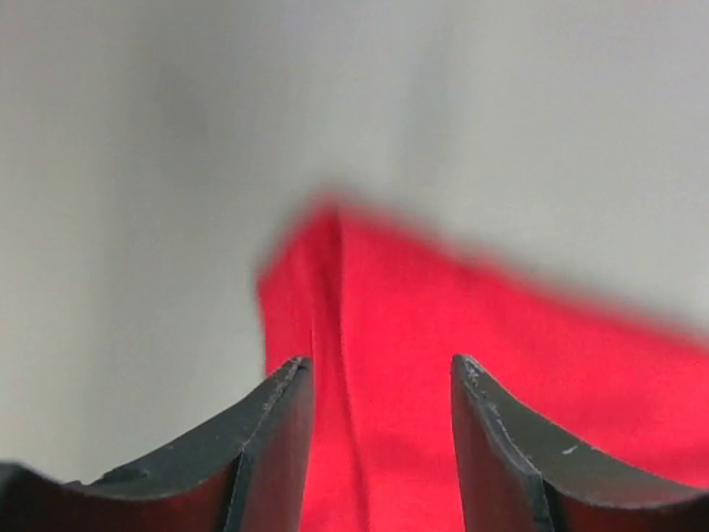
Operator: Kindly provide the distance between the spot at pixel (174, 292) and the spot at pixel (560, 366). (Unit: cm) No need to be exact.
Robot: 17 centimetres
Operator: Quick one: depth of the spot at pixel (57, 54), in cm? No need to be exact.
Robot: 19 centimetres
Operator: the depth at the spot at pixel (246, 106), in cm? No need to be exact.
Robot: 20 centimetres
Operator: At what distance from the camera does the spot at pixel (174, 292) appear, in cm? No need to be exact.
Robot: 22 centimetres
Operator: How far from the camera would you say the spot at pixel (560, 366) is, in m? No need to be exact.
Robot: 0.25 metres
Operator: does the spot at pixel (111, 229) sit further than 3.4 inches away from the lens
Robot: yes
